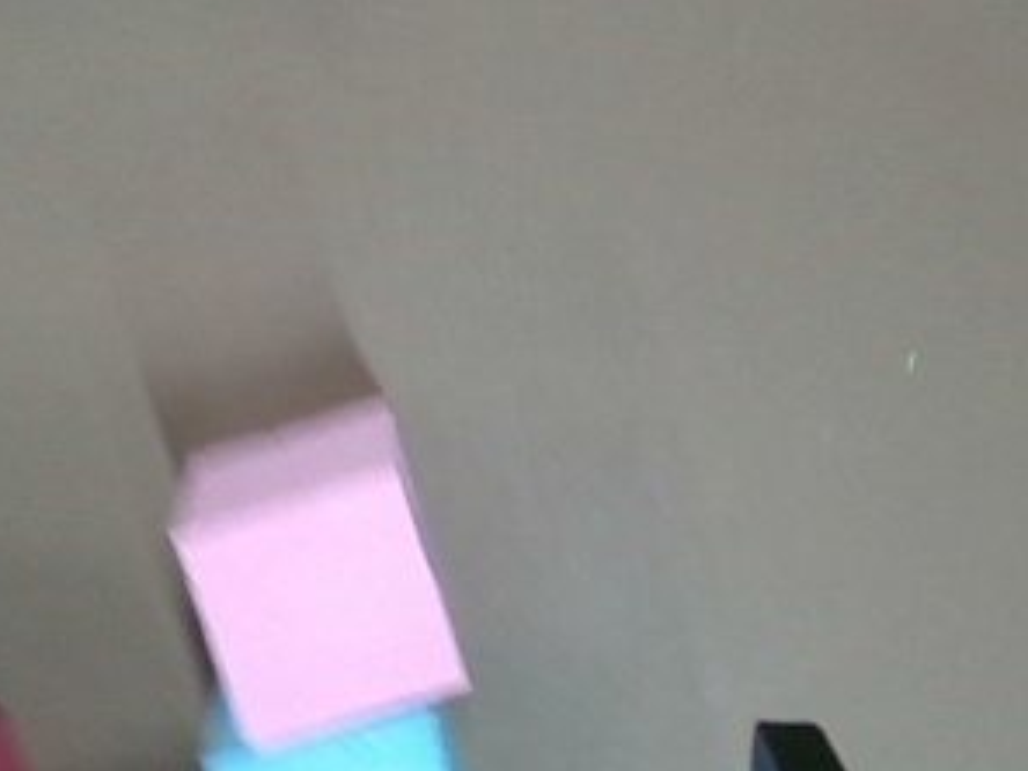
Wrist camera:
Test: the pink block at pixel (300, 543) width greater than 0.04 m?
yep
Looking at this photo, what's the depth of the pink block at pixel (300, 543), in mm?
Roughly 333 mm.
